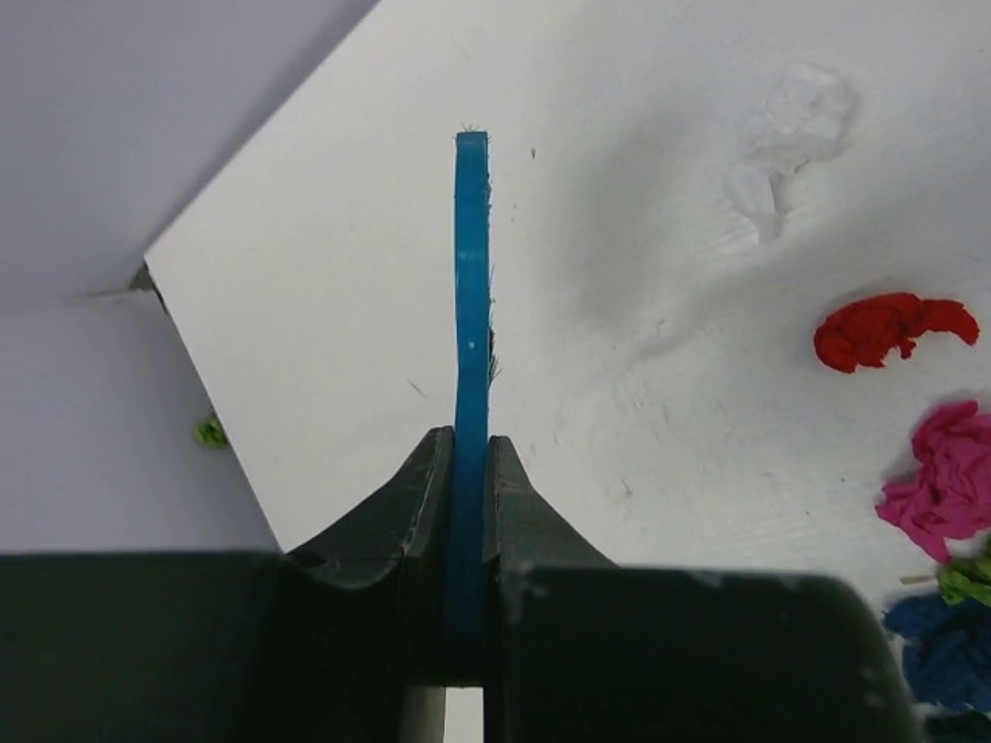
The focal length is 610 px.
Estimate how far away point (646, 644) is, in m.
0.03
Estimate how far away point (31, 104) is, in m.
0.29
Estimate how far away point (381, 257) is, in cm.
35.4
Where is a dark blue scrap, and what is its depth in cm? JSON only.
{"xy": [948, 638], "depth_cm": 24.1}
